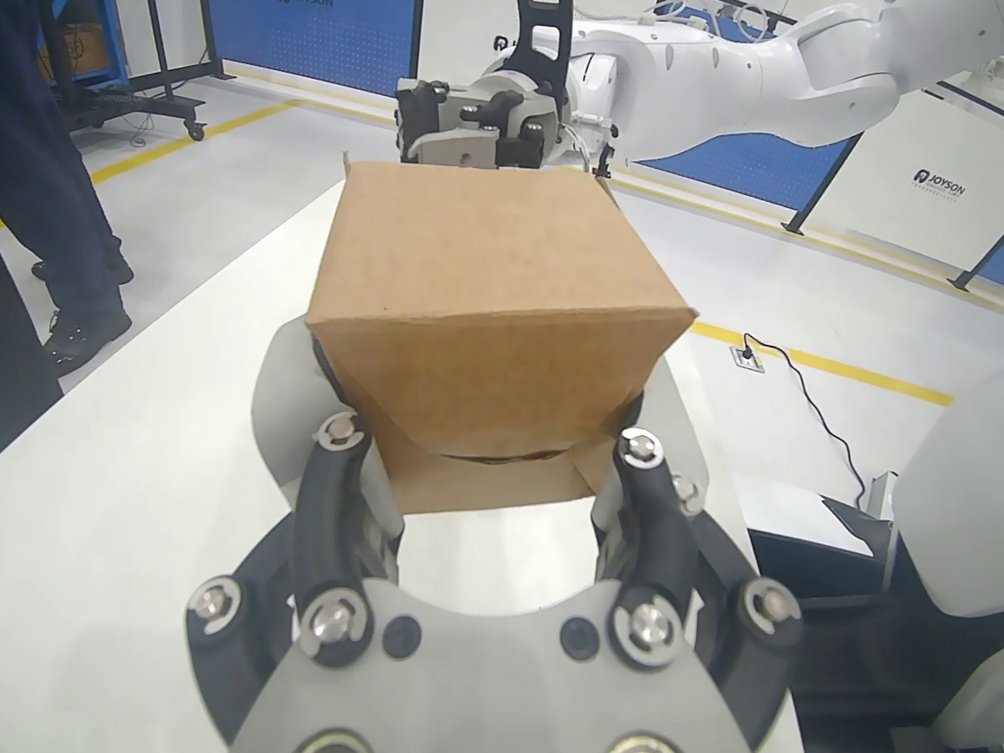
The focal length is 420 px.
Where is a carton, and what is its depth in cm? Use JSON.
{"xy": [485, 288], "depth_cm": 8.2}
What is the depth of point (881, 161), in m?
2.62
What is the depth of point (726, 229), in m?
2.73
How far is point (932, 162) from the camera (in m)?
2.54
